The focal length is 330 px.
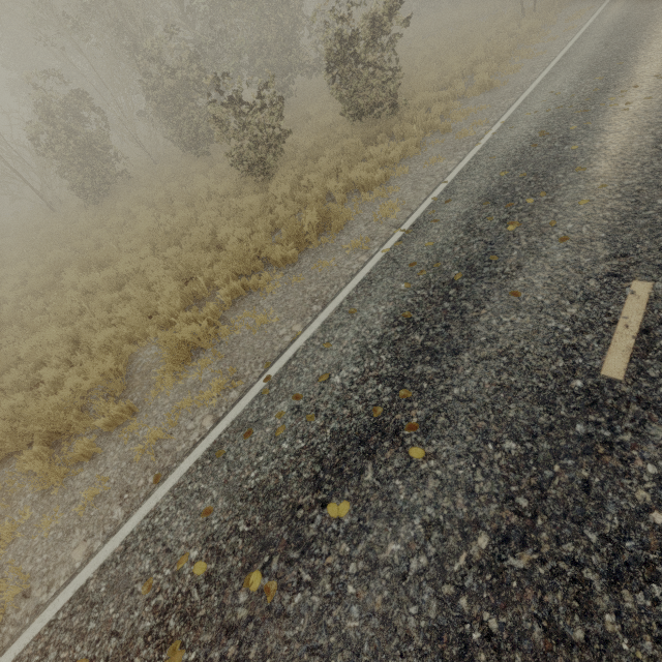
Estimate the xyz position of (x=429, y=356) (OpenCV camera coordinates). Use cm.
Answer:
(122, 31, 409)

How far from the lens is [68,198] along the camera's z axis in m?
20.7

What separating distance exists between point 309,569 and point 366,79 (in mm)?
12171

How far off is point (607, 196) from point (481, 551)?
5.51 metres

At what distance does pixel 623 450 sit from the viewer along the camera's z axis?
280 cm

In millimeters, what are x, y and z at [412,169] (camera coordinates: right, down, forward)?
(2110, -4207, 8602)

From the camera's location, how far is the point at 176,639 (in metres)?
2.88

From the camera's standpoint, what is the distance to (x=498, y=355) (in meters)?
3.79

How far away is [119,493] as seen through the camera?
4.39 metres

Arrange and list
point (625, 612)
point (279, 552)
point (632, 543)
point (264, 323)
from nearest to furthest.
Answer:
point (625, 612) → point (632, 543) → point (279, 552) → point (264, 323)

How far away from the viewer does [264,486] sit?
3.61 metres

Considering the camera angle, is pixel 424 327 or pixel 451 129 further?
pixel 451 129

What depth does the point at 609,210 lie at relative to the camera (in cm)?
488

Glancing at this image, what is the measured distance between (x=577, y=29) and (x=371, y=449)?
18083mm

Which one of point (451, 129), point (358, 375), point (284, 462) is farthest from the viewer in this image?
point (451, 129)

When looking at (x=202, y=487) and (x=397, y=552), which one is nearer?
(x=397, y=552)

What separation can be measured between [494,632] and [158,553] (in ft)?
10.4

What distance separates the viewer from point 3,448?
5.36m

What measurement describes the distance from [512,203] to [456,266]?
6.08 ft

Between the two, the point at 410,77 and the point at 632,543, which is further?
the point at 410,77

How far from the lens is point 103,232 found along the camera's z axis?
1268 cm

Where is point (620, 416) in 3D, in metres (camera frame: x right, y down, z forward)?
(2.60, 0.77, 2.98)

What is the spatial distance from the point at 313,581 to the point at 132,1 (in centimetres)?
2050
